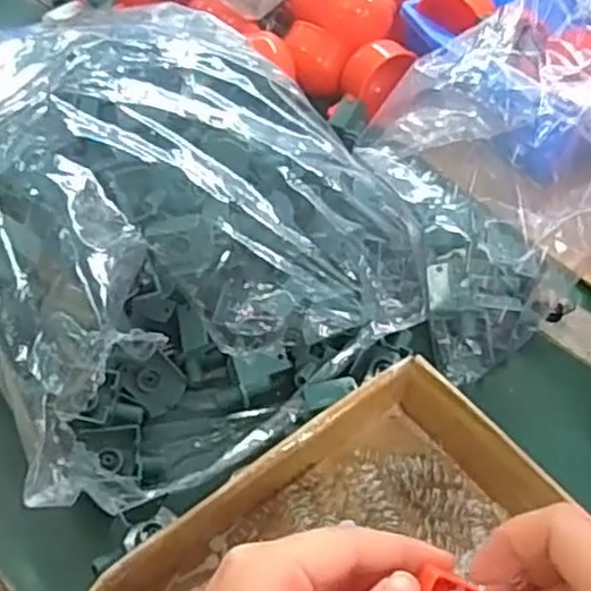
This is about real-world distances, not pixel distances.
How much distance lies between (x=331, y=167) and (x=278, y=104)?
0.174ft

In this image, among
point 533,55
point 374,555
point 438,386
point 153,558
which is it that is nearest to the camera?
point 374,555

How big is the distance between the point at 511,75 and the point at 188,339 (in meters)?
0.248

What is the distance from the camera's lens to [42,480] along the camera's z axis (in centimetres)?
34.3

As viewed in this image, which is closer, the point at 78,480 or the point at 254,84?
the point at 78,480

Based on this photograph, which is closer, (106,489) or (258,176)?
(106,489)

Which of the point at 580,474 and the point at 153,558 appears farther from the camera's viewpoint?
the point at 580,474

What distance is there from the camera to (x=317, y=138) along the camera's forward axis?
1.492ft

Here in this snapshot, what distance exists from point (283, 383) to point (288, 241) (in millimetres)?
81

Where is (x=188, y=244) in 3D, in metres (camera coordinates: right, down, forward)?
(-0.057, -0.028, 0.413)

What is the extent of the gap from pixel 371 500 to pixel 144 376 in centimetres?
14.2

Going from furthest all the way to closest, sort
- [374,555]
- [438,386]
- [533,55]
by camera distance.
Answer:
[533,55] → [438,386] → [374,555]

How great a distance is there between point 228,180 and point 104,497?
171 millimetres

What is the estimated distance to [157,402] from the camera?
42.4 centimetres

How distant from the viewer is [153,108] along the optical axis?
429 mm

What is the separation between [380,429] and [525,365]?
105 mm

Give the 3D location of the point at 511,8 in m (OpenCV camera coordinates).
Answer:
(0.126, -0.168, 0.428)

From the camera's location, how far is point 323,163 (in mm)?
447

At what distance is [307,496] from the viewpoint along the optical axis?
1.231 feet

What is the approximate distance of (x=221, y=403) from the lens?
16.55 inches

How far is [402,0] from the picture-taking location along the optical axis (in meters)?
0.595

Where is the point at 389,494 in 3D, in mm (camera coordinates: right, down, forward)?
(46, 95, 373)

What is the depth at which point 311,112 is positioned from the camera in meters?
0.472
